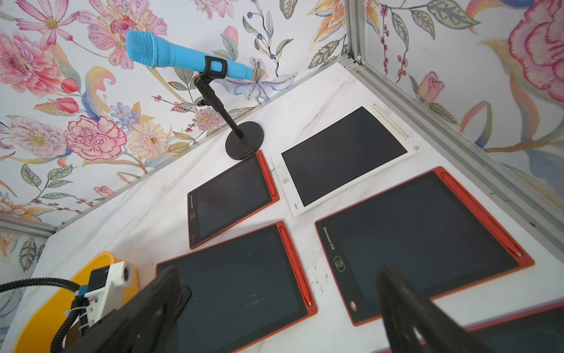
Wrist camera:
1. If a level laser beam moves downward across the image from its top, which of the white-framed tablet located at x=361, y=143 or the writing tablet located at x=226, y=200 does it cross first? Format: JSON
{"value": "the white-framed tablet"}
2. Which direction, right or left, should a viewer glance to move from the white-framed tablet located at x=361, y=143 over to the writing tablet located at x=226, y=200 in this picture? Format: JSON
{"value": "left"}
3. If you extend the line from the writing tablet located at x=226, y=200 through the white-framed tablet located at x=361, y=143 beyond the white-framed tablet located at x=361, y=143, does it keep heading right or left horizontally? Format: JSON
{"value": "right"}
